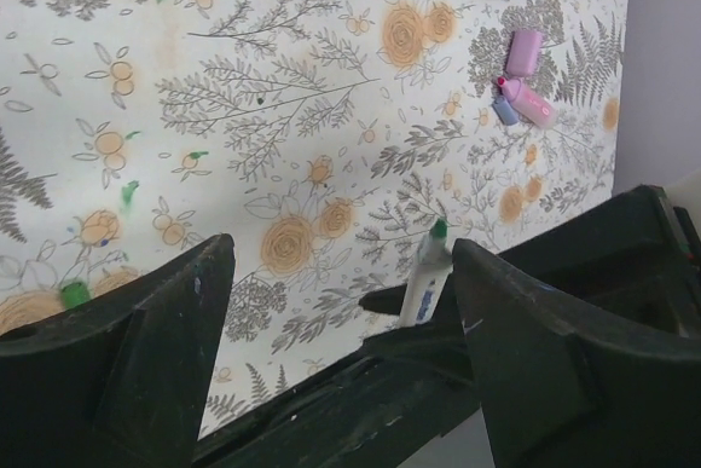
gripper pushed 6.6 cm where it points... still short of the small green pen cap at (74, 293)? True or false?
False.
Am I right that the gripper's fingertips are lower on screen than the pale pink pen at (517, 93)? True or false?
True.
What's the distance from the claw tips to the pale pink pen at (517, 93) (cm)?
33.2 cm.
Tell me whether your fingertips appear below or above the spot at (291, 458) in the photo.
Above.
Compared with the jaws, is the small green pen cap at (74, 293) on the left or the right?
Left.
